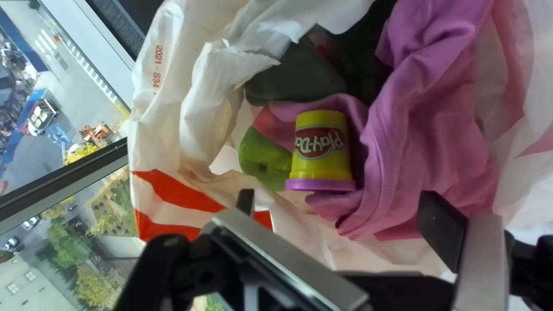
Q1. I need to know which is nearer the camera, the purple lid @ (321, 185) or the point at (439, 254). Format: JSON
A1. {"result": "point at (439, 254)"}

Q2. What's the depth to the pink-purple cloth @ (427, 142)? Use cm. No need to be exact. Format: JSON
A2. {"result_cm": 23}

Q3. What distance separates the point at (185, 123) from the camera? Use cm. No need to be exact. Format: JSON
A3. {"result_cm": 24}

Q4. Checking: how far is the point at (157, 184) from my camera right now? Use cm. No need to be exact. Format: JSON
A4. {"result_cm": 27}

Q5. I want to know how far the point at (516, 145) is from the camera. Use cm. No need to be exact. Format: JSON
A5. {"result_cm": 25}

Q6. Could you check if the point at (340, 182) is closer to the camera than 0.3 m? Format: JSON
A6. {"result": true}

